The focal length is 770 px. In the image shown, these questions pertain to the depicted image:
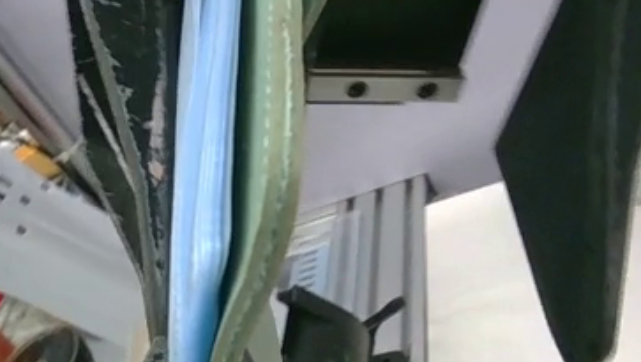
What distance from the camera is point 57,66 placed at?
0.694 meters

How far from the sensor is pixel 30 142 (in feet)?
2.324

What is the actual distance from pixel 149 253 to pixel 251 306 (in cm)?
6.9

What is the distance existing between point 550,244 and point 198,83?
0.355ft

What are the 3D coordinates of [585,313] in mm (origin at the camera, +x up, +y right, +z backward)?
(-29, 56, -171)

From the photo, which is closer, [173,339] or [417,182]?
[173,339]

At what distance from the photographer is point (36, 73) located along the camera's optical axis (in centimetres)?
69.9

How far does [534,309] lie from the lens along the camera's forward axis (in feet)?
1.836

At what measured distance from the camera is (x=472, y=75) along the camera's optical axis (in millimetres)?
674

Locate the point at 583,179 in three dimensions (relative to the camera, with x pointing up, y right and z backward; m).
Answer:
(0.000, 0.056, -0.176)

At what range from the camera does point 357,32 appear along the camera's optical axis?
21.6 centimetres

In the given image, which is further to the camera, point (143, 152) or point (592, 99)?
point (592, 99)

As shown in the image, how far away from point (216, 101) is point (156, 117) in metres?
0.052

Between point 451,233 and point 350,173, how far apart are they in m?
0.133

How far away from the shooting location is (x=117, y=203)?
0.641ft

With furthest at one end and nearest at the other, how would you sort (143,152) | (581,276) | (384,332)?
1. (384,332)
2. (581,276)
3. (143,152)

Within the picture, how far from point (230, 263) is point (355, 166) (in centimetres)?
65.1

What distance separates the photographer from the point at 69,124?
0.727 meters

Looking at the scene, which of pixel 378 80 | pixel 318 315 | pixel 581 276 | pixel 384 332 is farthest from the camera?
pixel 384 332

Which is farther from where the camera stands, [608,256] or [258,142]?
[608,256]

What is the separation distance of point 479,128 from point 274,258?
62.8 centimetres

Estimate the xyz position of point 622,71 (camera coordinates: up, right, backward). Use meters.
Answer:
(0.022, 0.062, -0.172)

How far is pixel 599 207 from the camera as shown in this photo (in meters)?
0.172
